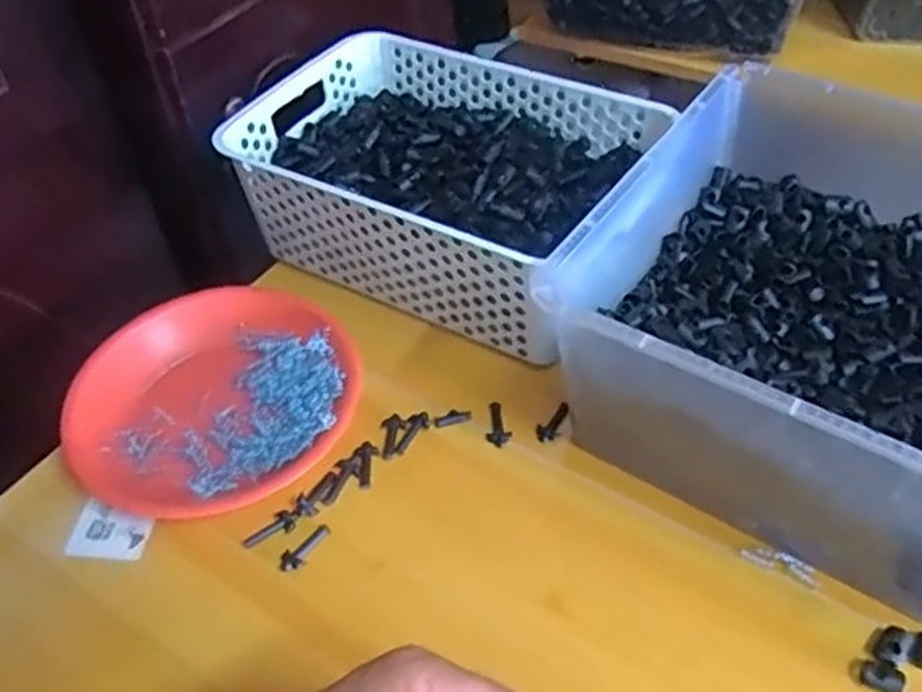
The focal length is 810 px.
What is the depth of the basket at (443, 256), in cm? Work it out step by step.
Edge pixels: (213, 144), (675, 110)
Actual span: about 36.7 cm
Span in the image = sqrt((675 - 213)^2 + (144 - 110)^2) = 463 px
Distance = focal length * actual span / span in the image = 810 * 36.7 / 463 = 64.2 cm
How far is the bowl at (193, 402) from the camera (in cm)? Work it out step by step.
Edge pixels: (62, 404), (357, 402)
Actual span: about 20.3 cm
Span in the image = sqrt((357 - 62)^2 + (404 - 402)^2) = 295 px
Distance = focal length * actual span / span in the image = 810 * 20.3 / 295 = 55.7 cm
